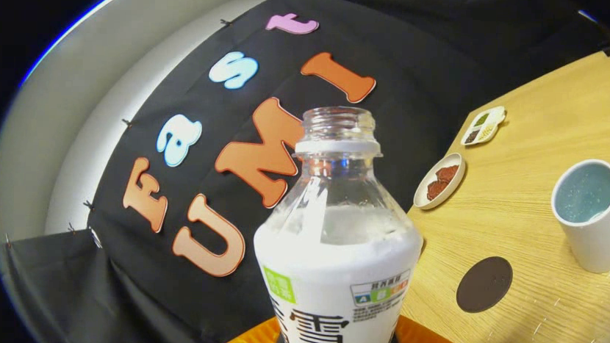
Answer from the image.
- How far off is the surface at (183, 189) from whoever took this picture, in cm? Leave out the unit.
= 90.0
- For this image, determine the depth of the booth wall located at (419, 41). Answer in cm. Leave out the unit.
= 93.7
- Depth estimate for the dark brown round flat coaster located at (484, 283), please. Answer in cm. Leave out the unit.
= 23.2
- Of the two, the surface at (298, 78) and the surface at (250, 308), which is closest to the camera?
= surface at (250, 308)
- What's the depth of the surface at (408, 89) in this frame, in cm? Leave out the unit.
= 89.0
